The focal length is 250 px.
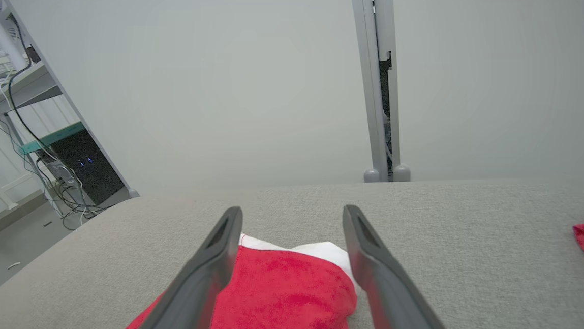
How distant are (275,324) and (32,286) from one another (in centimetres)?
47.0

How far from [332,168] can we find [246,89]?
0.999ft

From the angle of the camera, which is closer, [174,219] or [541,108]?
[174,219]

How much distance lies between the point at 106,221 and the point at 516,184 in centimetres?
71.2

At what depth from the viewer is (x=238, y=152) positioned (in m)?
0.766

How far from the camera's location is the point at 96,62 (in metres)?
0.772

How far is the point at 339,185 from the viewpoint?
402 mm

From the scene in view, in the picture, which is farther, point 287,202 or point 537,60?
point 537,60

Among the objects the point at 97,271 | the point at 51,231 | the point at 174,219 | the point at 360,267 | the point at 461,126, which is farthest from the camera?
the point at 51,231

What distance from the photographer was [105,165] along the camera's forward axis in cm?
154.9

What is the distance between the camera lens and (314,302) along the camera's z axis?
0.515ft

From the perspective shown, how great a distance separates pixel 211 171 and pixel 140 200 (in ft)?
0.906

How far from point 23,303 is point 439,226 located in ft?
1.896

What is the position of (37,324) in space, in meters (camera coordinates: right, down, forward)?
(-0.321, 0.200, 0.276)

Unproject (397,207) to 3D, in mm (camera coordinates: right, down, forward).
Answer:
(128, 52, 304)

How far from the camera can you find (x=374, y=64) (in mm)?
553

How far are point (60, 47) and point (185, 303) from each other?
1084 millimetres

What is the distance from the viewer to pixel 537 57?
0.454 meters

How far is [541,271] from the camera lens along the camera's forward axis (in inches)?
7.23

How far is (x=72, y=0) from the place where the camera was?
0.698m

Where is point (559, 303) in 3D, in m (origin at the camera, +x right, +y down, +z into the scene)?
(0.188, 0.097, 0.159)

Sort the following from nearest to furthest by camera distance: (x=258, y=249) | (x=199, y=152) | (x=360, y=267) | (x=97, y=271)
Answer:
(x=360, y=267), (x=258, y=249), (x=97, y=271), (x=199, y=152)

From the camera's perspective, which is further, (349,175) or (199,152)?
(199,152)
